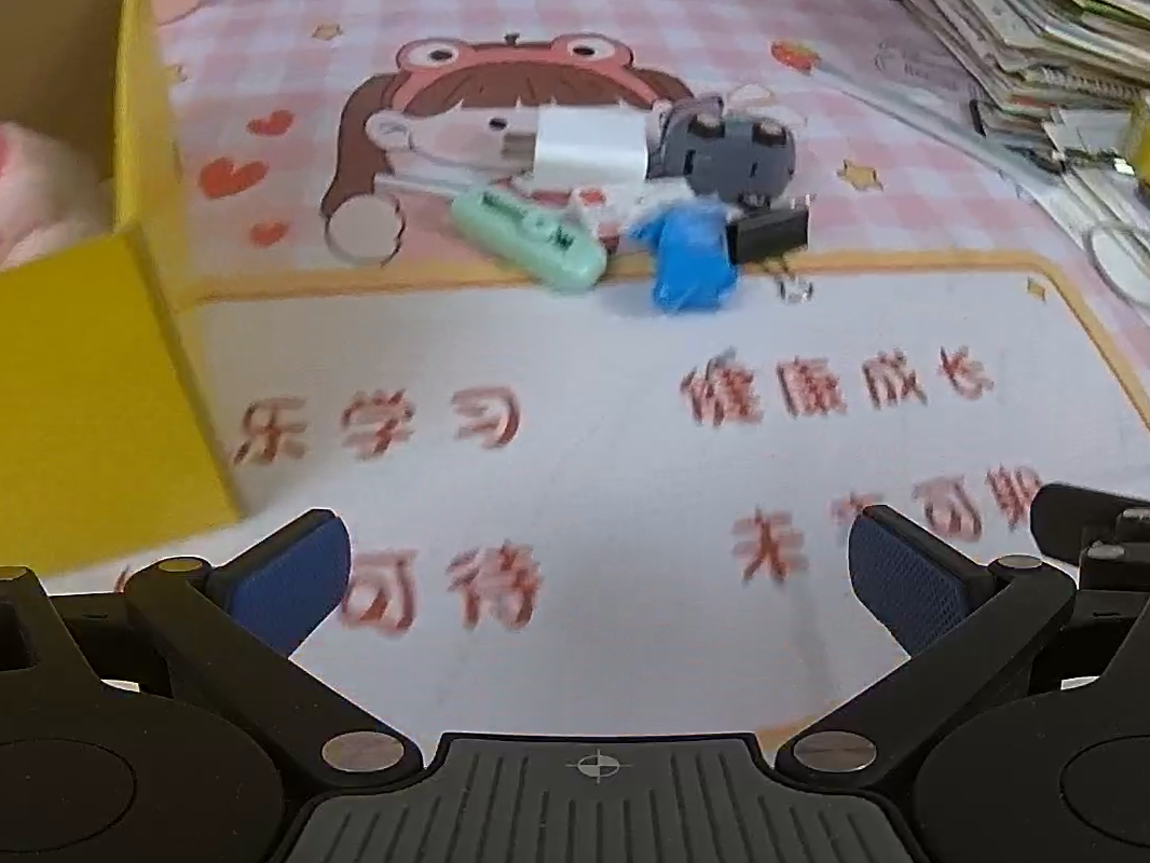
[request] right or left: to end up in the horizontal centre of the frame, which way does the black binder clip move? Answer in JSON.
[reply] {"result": "left"}
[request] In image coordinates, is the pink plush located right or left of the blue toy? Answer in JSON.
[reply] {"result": "left"}
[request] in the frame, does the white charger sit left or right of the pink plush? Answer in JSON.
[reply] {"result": "right"}
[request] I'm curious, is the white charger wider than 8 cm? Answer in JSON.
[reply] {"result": false}
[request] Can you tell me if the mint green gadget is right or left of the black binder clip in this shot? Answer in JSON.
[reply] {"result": "left"}
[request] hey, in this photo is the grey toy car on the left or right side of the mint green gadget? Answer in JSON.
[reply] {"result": "right"}
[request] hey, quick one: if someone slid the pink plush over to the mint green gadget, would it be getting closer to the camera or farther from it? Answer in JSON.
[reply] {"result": "farther"}
